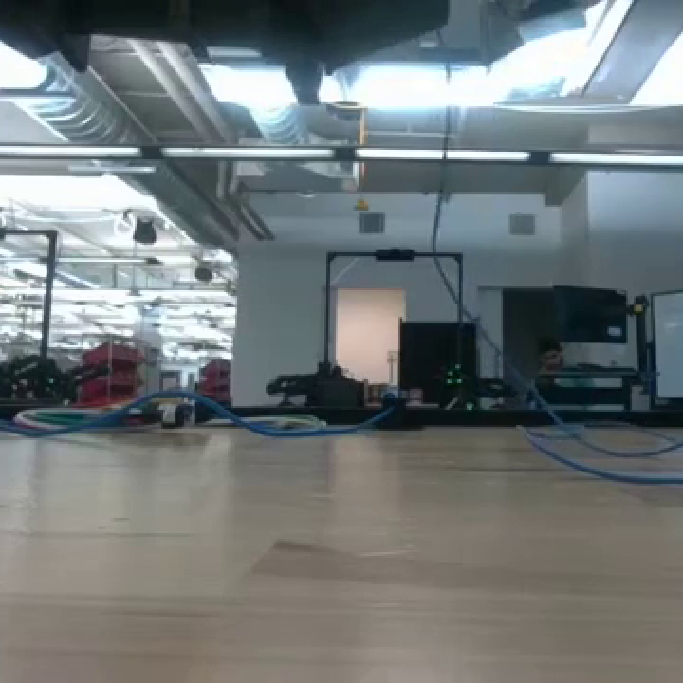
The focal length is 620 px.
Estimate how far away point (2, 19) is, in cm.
34.0
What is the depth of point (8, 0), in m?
0.332
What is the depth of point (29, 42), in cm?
36.2
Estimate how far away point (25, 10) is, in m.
0.342
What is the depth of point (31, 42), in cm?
36.2
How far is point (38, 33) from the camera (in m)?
0.358
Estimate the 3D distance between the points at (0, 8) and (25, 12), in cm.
1.3
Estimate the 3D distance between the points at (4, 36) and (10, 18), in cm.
1.9
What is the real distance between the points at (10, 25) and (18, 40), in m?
0.014
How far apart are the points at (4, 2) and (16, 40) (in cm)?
3.0
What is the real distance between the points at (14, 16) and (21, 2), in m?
0.009
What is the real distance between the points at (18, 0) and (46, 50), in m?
0.038
